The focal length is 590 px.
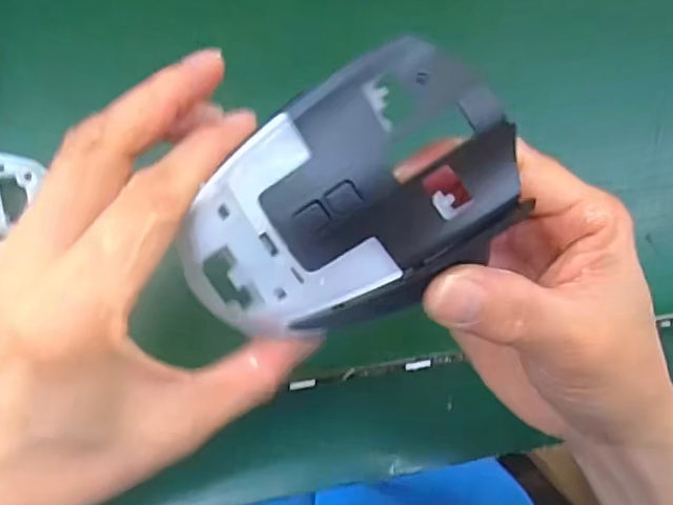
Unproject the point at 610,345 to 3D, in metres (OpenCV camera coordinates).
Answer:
(0.081, 0.028, 0.174)

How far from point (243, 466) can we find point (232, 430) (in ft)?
0.06

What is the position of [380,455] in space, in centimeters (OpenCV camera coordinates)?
(2.2, 10.0, 29.0)

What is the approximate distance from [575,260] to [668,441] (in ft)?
0.27

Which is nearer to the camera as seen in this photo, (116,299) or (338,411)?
(116,299)

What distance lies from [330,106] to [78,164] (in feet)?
0.23

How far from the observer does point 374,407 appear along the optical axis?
294mm

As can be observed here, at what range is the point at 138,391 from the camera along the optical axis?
0.17 m

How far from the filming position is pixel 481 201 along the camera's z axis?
157mm

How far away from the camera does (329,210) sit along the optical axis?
0.15 m

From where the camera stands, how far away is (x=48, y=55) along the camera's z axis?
300mm

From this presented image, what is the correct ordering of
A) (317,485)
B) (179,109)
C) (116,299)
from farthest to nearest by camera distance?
1. (317,485)
2. (179,109)
3. (116,299)

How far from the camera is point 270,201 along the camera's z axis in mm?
155

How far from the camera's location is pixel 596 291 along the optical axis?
184 mm

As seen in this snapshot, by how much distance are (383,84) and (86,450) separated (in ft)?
0.42

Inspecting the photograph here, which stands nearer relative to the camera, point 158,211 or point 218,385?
point 158,211

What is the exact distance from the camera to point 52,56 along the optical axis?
0.986 feet

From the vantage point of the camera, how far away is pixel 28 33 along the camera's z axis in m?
0.30

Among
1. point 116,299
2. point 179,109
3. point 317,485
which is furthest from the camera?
point 317,485

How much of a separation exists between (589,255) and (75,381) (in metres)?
0.16

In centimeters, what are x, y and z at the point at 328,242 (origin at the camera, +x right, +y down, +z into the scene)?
(-0.2, -0.3, 15.4)

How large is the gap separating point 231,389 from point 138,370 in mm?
32

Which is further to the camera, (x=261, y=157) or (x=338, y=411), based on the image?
(x=338, y=411)
